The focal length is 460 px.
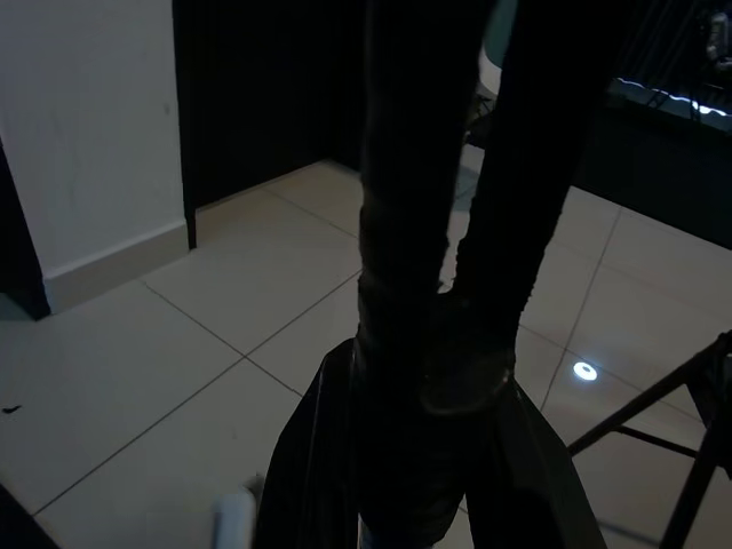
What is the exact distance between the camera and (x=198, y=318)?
0.99 m

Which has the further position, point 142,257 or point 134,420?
point 142,257

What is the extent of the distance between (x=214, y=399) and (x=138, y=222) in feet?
1.38

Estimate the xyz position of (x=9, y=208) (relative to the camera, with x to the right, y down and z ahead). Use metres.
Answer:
(-0.604, -0.101, 0.781)

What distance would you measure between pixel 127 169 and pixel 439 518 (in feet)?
3.26

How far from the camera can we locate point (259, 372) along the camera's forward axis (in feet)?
3.02

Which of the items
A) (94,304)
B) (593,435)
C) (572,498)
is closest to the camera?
(572,498)

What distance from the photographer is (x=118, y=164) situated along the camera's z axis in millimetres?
894

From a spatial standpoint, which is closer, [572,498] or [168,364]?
[572,498]

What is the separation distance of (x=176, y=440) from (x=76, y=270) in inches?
15.96

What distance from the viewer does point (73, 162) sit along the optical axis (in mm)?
830

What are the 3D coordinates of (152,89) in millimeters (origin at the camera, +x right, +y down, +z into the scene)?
(-409, -341, 882)

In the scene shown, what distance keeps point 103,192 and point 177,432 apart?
47.9 centimetres

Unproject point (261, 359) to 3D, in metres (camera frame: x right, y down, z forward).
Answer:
(-0.216, 0.186, 0.947)

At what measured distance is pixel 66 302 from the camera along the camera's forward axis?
932 millimetres

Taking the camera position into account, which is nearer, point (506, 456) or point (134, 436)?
point (506, 456)

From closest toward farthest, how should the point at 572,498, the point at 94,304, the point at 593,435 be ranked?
the point at 572,498
the point at 593,435
the point at 94,304

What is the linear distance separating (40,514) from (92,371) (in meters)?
0.25

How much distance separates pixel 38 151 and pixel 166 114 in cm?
24.0

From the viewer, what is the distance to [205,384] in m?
0.88

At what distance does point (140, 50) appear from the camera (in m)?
0.84

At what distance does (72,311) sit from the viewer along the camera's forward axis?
93.5 centimetres

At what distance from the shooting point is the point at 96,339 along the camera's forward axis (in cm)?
89.8
